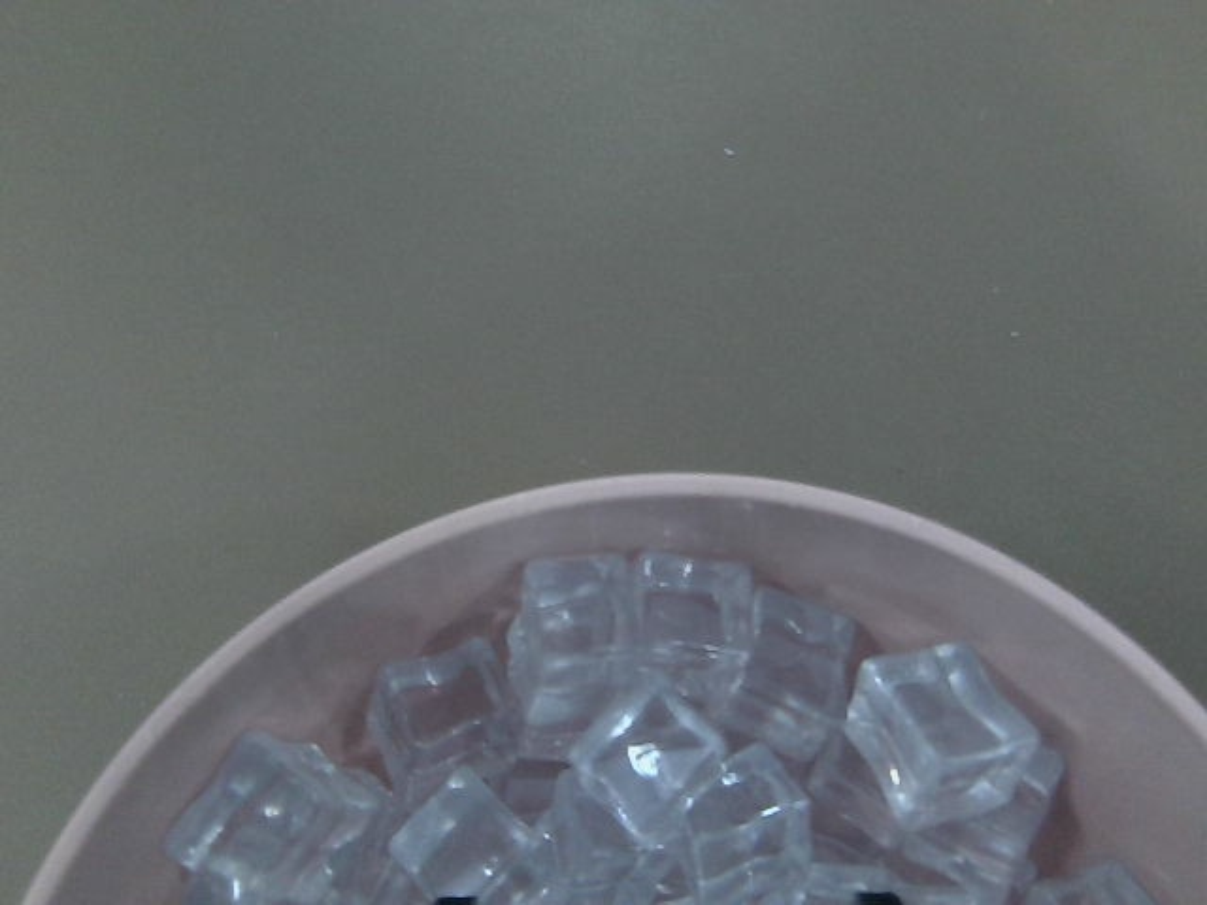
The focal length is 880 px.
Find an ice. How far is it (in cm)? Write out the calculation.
Pixel: (945, 743)
Endpoints: (895, 655), (987, 809)
Size in pixels = √((987 - 895)² + (809 - 655)²) = 179 px
Physical size ≈ 3.0 cm
Depth = focal length × physical size / size in pixels = 880 × 3.0 / 179 = 14.7 cm
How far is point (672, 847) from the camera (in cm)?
15.8
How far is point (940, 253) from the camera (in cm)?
24.0
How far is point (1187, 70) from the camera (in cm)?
25.4
